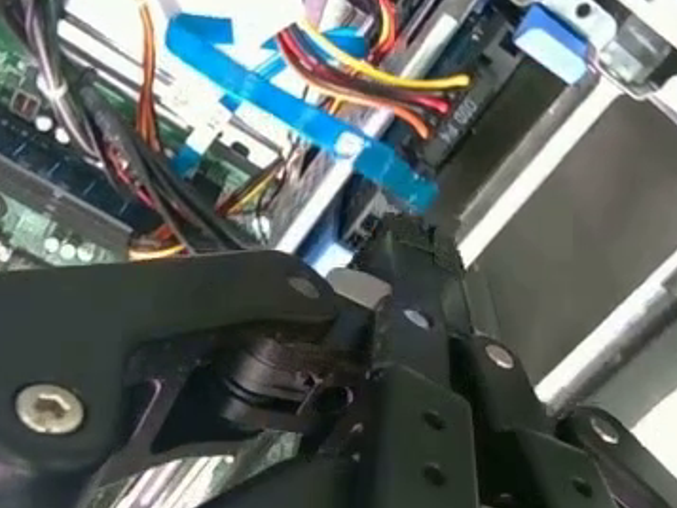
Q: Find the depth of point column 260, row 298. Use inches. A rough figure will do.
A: 4 inches or so.
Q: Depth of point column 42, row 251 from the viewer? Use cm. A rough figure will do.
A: I'd say 37 centimeters.
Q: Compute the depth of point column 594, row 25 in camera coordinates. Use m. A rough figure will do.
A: 0.17 meters, roughly.
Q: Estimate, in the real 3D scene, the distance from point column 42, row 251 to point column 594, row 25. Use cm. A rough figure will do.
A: About 29 centimeters apart.
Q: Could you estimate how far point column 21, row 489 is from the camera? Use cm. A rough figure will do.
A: About 7 centimeters.
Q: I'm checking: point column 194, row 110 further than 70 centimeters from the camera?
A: Nope
